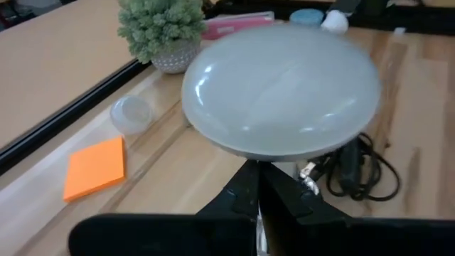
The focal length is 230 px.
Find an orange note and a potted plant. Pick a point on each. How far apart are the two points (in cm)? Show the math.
Orange note: at (97, 163), depth ~ 30.5 cm
Potted plant: at (161, 28), depth ~ 36.1 cm
Difference across the image ~ 21.7 cm
Depth difference = 36.1 - 30.5 = 5.6 cm
Straight-line distance = sqrt(difference across the image**2 + depth difference**2) = sqrt(21.7**2 + 5.6**2) = 22.4 cm
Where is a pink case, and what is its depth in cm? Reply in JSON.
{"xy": [223, 27], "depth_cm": 47.5}
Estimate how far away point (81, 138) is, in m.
0.357
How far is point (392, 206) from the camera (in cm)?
21.9
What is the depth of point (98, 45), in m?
0.616
